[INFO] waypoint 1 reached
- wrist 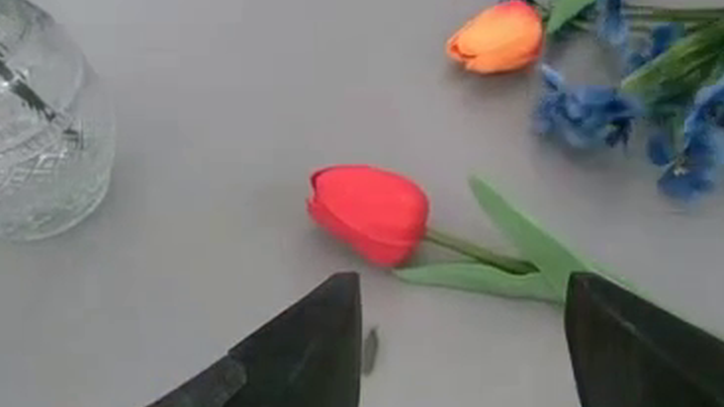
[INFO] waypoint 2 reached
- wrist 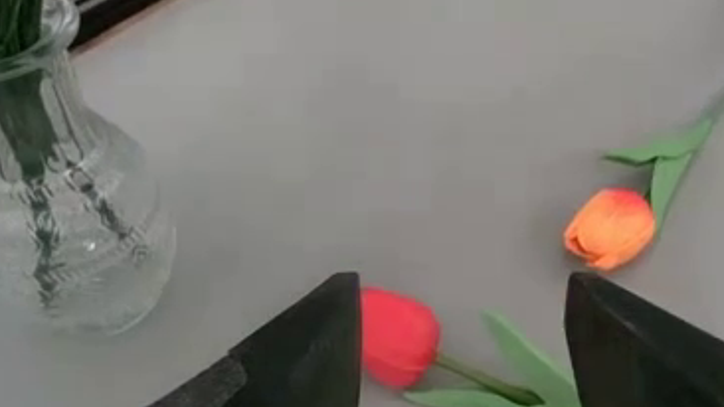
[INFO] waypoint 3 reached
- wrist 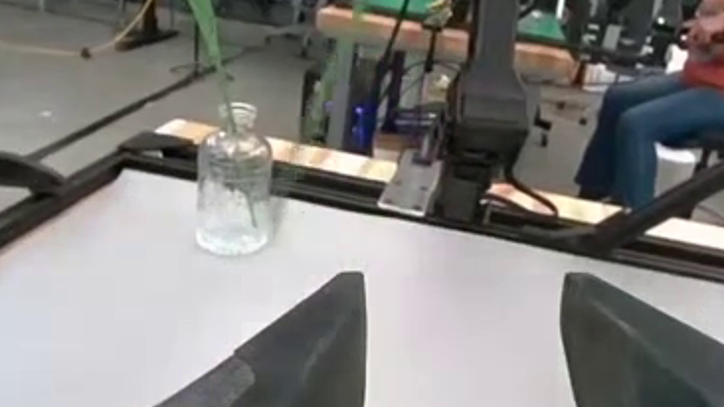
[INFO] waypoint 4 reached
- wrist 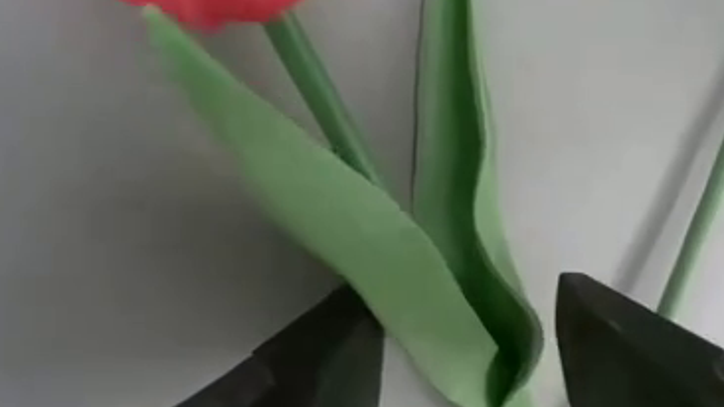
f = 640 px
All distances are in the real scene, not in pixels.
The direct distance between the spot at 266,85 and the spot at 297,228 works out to 20 mm.
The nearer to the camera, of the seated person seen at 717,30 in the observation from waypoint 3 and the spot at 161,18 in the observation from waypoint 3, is the seated person seen at 717,30 in the observation from waypoint 3.
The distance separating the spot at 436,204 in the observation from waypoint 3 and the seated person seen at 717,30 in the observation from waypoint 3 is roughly 1691 mm.
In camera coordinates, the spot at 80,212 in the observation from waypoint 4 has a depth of 86 mm.
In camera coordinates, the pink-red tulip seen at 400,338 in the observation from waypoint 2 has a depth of 250 mm.
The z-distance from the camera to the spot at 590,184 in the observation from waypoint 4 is 120 mm.
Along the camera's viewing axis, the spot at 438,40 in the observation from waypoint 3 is 1914 mm out.
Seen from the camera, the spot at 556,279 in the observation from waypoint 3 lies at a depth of 598 mm.
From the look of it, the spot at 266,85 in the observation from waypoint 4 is 88 mm from the camera.
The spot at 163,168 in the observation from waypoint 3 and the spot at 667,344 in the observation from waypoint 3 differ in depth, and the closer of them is the spot at 667,344 in the observation from waypoint 3.
